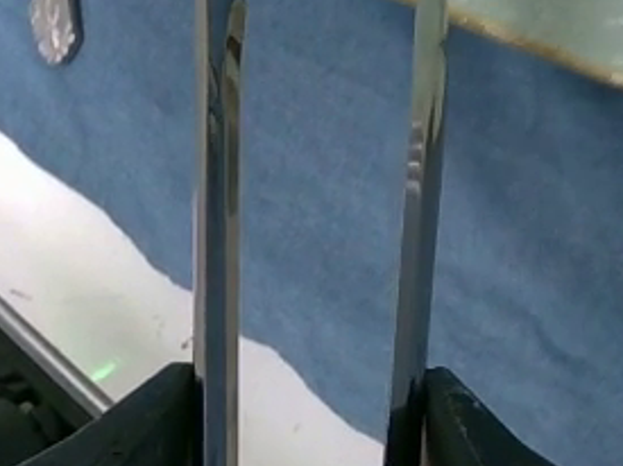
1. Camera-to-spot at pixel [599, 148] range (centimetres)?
approximately 19.7 cm
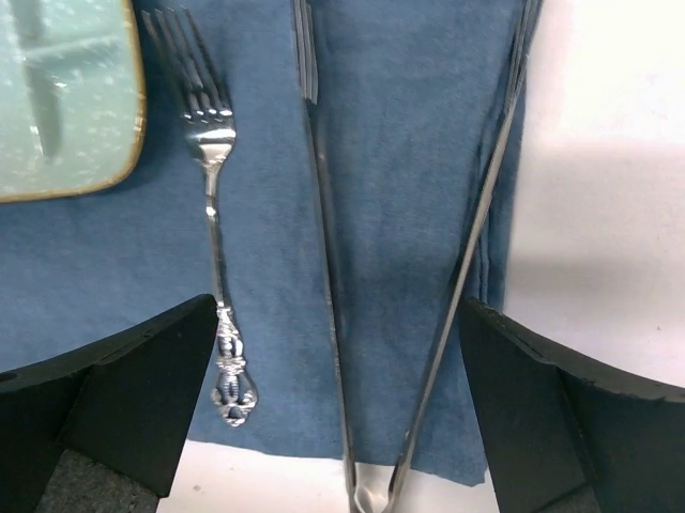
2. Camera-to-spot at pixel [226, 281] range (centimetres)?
approximately 21.3 cm
